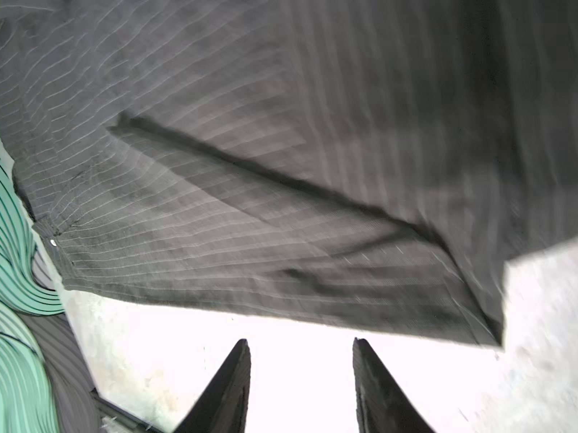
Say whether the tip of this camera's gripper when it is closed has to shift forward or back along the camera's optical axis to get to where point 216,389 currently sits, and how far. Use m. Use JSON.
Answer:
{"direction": "back", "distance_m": 0.023}

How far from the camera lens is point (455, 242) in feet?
0.462

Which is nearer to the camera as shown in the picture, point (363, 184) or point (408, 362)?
point (363, 184)

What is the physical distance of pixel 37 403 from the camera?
1.810 feet

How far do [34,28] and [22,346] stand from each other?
586 mm

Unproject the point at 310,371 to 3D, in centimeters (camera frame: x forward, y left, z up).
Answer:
(23.0, -2.1, -13.7)

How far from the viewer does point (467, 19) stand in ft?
0.370

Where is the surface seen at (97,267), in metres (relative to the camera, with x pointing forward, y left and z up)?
(0.392, 0.297, -0.074)

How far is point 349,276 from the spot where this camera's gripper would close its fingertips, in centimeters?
9.6

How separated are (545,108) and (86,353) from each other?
78.0cm

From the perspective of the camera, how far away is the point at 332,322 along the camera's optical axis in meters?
0.200

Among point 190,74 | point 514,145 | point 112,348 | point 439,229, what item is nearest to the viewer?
point 514,145

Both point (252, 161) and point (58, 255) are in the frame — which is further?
point (58, 255)

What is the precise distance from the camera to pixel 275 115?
0.173 meters

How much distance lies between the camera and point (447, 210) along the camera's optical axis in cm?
13.8

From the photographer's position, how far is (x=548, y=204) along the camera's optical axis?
116mm

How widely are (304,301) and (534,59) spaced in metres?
0.196

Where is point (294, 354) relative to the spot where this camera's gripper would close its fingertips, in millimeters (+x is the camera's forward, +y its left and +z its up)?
(139, -3, -74)

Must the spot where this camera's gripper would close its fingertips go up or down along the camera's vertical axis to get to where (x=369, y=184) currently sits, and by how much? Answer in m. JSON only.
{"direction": "up", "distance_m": 0.068}

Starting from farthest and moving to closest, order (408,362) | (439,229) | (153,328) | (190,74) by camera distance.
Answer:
(153,328), (190,74), (408,362), (439,229)

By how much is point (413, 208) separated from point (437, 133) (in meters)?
0.042

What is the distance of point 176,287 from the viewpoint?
292mm

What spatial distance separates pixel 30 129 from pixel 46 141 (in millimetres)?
48

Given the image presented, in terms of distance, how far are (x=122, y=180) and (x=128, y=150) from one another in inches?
1.63

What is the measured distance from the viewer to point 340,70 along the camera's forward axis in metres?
0.145

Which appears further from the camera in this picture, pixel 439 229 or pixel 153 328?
pixel 153 328

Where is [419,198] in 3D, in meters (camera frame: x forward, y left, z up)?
(0.144, -0.079, 0.010)
